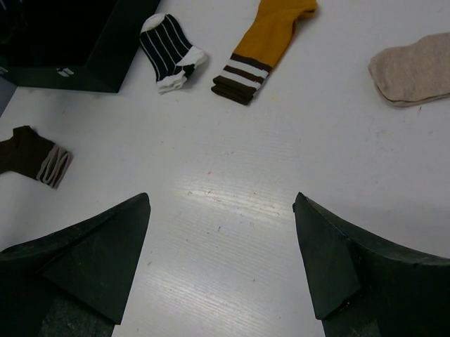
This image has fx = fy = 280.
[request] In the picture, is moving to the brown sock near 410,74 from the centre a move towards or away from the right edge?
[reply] Towards
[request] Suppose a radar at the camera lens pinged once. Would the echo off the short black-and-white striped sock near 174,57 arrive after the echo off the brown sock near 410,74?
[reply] Yes
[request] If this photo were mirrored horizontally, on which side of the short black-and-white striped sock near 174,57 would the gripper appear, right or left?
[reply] Left
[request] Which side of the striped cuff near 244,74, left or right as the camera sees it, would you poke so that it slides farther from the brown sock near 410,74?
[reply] Right
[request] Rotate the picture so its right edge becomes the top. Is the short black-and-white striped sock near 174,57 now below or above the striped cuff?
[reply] Below
